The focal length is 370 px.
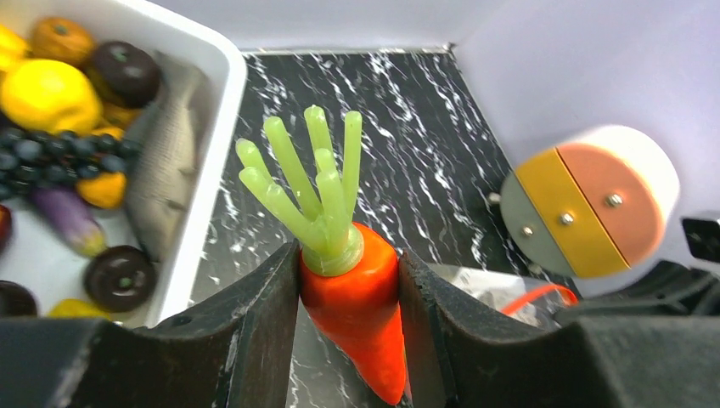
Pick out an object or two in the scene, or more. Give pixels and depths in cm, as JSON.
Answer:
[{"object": "carrot", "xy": [362, 348], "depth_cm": 15.8}]

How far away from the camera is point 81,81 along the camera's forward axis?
0.333 metres

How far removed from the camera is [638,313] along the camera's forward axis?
11.91 inches

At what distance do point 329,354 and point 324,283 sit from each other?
1.205 feet

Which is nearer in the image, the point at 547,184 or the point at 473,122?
the point at 547,184

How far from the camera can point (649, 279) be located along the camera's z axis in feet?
1.060

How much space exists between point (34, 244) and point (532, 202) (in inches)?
27.03

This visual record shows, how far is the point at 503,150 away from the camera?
2.752ft

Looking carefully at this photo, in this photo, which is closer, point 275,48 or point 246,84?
point 246,84

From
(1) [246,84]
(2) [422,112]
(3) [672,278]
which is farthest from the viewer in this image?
(2) [422,112]

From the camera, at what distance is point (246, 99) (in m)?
0.543

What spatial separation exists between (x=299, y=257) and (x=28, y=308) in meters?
0.305

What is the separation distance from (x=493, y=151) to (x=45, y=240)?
787mm

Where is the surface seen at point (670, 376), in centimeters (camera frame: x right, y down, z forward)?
(2.7, 1.4, 3.0)

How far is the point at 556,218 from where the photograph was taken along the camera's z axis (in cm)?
61.7

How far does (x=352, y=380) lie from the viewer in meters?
0.463

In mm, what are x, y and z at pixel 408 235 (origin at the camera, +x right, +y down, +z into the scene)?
(90, 46, 600)

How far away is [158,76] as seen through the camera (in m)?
0.369
